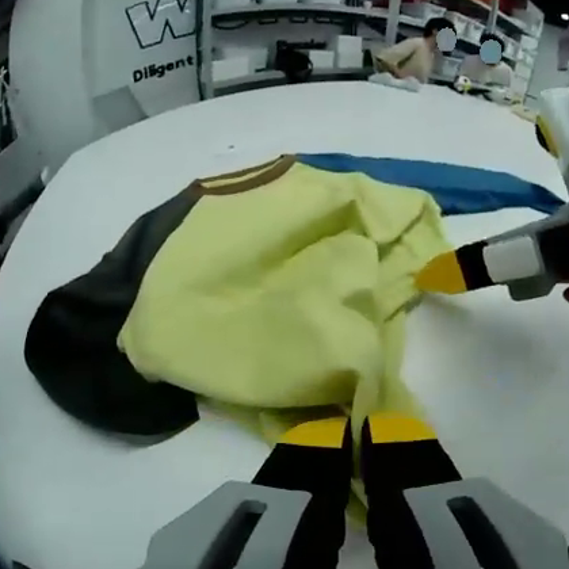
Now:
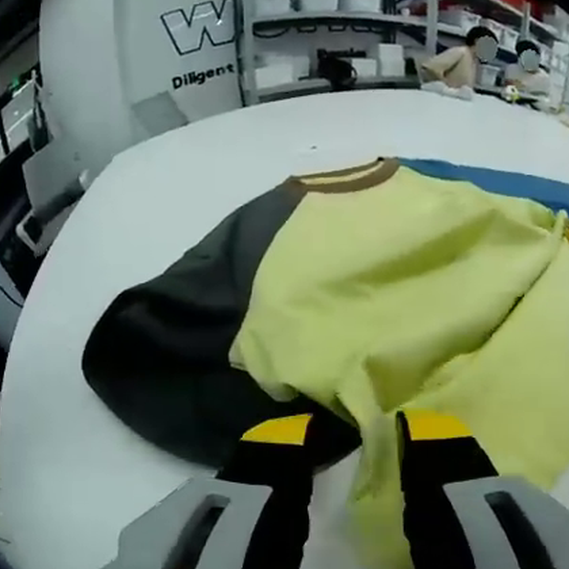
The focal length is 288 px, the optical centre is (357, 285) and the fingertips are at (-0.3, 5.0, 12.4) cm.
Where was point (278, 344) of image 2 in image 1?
[148, 332]
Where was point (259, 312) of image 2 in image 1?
[142, 306]
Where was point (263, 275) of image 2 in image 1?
[150, 274]
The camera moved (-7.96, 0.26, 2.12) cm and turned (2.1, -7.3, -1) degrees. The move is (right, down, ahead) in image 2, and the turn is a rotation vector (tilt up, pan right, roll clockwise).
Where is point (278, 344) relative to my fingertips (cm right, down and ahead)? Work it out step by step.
Match in image 1: (148, 332)
Lens distortion: too large to triangulate
Estimated depth ≈ 15.2 cm
Right of the camera ≈ -4.3 cm
Down from the camera ≈ 3.2 cm
From the fingertips = (right, down, depth) - fingertips = (-4.3, 3.2, 15.2) - (-0.3, 5.0, 12.4) = (-4.0, -1.8, 2.8) cm
If I closed now, would that point be between the fingertips? no
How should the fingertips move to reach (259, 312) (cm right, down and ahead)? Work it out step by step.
Match in image 1: (142, 306)
Lens distortion: too large to triangulate
Estimated depth ≈ 17.2 cm
Right of the camera ≈ -6.1 cm
Down from the camera ≈ 1.7 cm
From the fingertips = (right, down, depth) - fingertips = (-6.1, 1.7, 17.2) - (-0.3, 5.0, 12.4) = (-5.8, -3.3, 4.8) cm
If I closed now, would that point be between the fingertips? no
